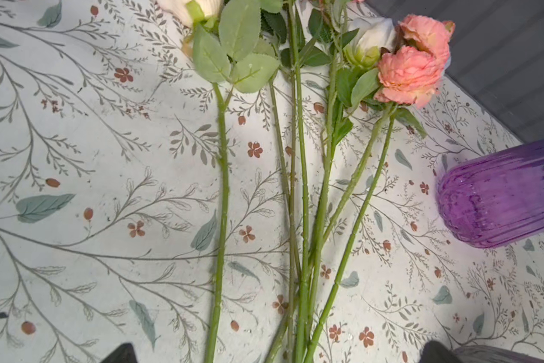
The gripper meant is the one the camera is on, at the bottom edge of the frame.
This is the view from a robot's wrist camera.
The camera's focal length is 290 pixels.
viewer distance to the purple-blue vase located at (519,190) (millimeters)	297
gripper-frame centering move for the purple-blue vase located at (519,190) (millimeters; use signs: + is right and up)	[252, -43]
